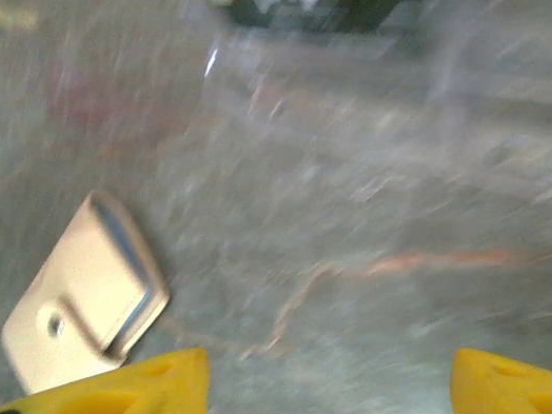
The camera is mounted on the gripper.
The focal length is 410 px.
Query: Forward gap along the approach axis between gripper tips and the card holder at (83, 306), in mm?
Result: The card holder at (83, 306) is 98 millimeters ahead.
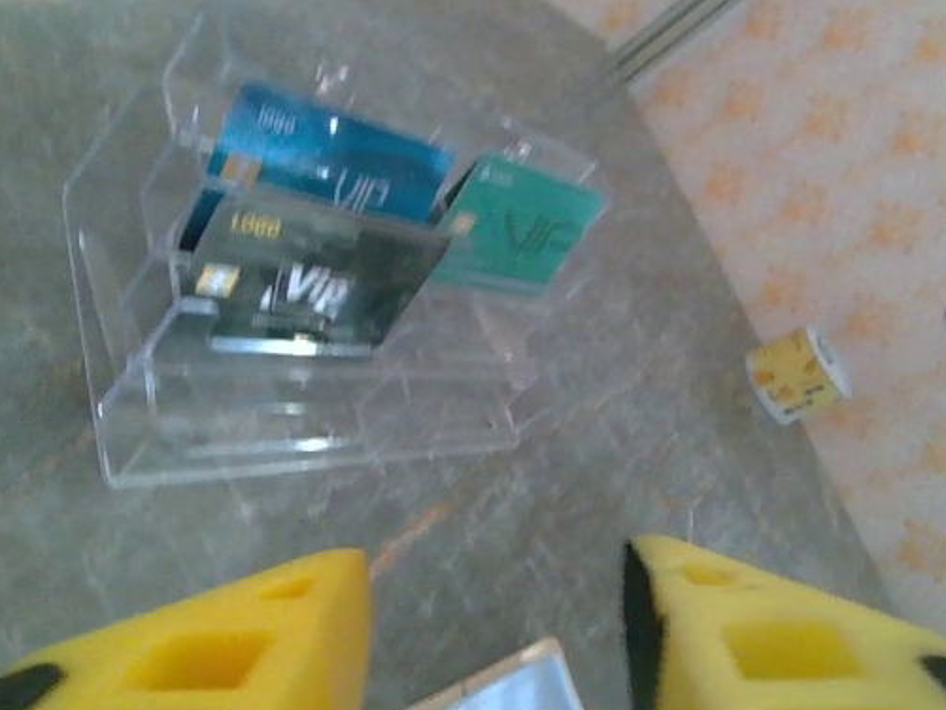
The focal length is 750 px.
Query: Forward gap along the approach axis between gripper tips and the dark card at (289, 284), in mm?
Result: The dark card at (289, 284) is 138 millimeters ahead.
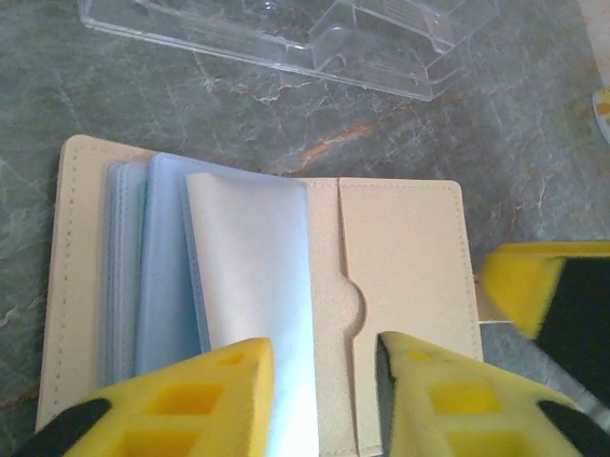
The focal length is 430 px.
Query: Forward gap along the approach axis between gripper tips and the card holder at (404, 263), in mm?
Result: The card holder at (404, 263) is 76 millimeters ahead.
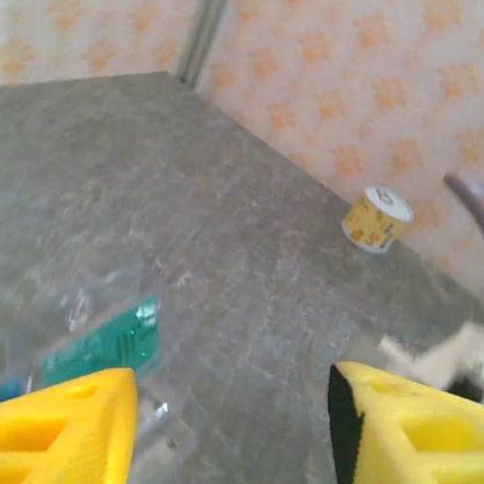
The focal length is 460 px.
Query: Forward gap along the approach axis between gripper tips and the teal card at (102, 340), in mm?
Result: The teal card at (102, 340) is 143 millimeters ahead.
